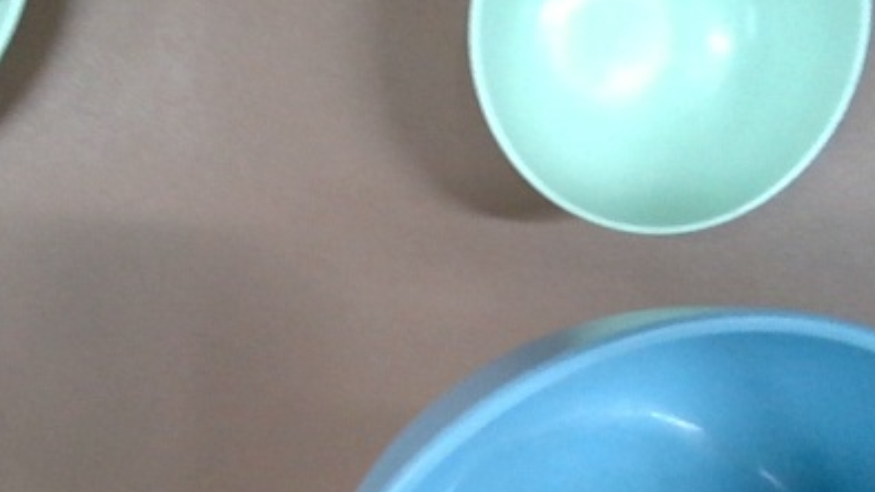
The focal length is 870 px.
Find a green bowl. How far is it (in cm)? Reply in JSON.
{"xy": [671, 1], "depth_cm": 32.6}
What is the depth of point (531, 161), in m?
0.301
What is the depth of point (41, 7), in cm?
32.2
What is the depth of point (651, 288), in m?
0.361
